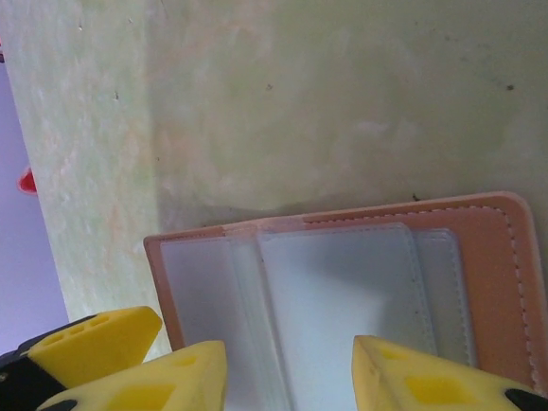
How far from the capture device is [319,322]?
0.12m

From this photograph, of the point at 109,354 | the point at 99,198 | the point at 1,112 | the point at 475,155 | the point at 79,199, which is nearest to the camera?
the point at 475,155

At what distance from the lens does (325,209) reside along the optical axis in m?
0.11

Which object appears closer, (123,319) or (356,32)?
(356,32)

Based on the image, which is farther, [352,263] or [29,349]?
[29,349]

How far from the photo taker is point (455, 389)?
6.8cm

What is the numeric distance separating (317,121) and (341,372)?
0.260 feet

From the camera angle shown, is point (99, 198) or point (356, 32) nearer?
point (356, 32)

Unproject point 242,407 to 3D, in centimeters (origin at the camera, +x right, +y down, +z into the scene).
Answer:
(-1.4, 9.0, 16.2)

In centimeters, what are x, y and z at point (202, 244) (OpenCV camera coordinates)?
(-3.0, 1.7, 15.6)

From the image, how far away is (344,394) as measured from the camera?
11.8 centimetres

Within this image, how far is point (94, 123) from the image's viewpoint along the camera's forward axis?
248 millimetres

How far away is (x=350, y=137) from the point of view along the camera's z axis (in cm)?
10.0

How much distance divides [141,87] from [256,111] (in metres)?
0.09

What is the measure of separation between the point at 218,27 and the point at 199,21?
0.01 m

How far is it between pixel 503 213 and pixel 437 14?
4.4 centimetres

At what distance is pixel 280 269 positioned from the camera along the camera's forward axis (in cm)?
12.8

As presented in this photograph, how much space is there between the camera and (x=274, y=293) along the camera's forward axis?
133 millimetres

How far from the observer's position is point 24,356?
17.6cm

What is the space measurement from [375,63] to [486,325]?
0.221ft

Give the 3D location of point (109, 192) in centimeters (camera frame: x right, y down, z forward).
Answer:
(-11.3, -0.9, 25.5)

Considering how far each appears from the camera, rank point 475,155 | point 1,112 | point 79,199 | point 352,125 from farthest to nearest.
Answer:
point 1,112 → point 79,199 → point 352,125 → point 475,155

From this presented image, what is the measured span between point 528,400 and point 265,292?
89mm
